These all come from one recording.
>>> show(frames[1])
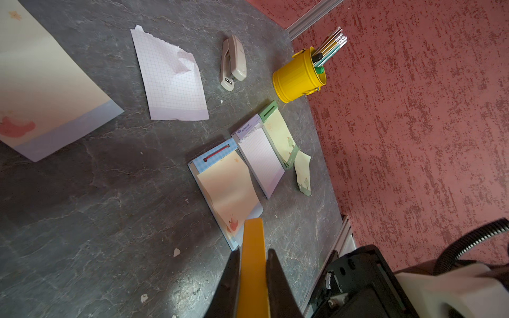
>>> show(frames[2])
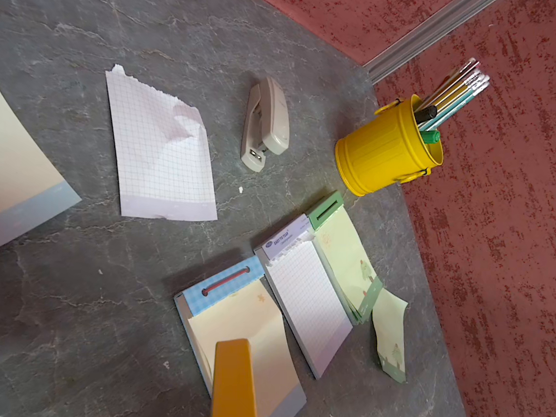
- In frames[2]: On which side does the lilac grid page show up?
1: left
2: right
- 1
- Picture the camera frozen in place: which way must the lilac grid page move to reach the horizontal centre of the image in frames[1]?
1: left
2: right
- 2
